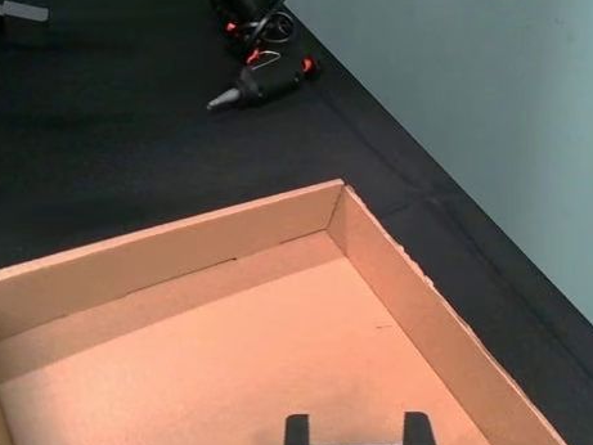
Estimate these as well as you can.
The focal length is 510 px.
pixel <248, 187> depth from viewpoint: 341 mm.
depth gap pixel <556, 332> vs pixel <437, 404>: 55 mm.
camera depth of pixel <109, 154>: 330 mm.
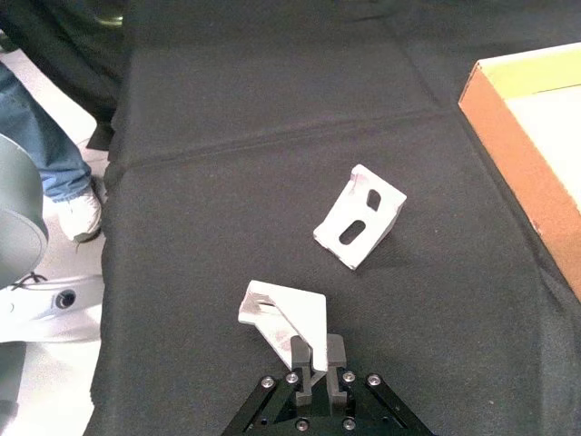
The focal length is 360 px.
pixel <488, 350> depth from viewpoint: 199 mm.
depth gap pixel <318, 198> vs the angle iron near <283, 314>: 95 mm.
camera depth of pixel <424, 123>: 281 mm.
